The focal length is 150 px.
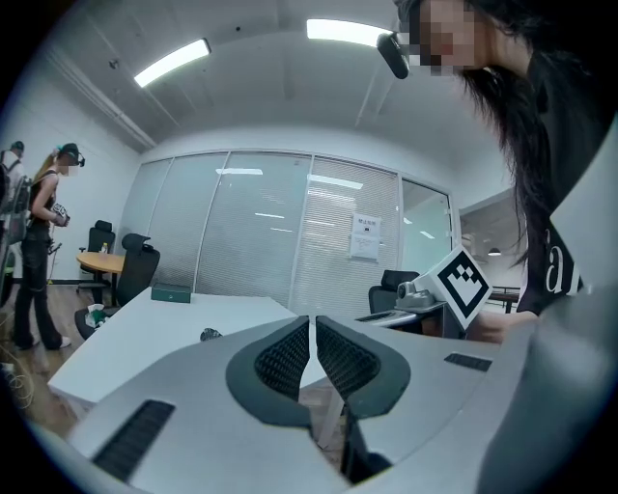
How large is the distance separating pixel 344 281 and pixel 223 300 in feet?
3.442

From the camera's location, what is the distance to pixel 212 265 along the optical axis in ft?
4.445

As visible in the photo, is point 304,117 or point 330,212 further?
point 304,117

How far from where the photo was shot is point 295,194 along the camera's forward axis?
1480 mm

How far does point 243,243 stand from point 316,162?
119.7 cm

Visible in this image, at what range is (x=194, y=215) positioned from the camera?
1.417 meters

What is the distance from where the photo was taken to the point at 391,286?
41.68 inches

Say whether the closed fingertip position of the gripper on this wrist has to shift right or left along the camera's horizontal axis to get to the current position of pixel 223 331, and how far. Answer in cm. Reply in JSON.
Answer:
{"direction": "left", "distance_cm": 38.7}

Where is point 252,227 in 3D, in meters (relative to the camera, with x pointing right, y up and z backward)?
(-0.582, 0.189, -1.421)

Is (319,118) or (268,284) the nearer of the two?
(268,284)

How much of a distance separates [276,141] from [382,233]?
166.5 centimetres

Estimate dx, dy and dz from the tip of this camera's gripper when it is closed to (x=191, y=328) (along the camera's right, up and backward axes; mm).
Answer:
(-509, -299, -360)

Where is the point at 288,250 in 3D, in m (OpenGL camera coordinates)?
(-0.209, -0.044, -1.402)

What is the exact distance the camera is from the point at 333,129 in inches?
63.48

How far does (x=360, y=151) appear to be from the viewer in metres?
1.584

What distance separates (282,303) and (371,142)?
87.47 inches

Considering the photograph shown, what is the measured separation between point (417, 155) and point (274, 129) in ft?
6.640

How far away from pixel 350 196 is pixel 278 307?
50.40 inches

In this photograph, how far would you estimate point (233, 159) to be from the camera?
152.5 cm

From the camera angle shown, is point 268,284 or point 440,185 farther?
point 440,185

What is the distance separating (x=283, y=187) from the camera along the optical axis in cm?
148.8

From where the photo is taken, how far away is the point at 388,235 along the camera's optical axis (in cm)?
144.9

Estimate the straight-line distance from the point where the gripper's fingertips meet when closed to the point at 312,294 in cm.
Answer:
130.2

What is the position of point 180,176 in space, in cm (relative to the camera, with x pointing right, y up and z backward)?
(-175.2, 94.6, -147.6)

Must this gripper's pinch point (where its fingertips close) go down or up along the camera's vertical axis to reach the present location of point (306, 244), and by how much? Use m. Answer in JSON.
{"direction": "up", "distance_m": 0.065}
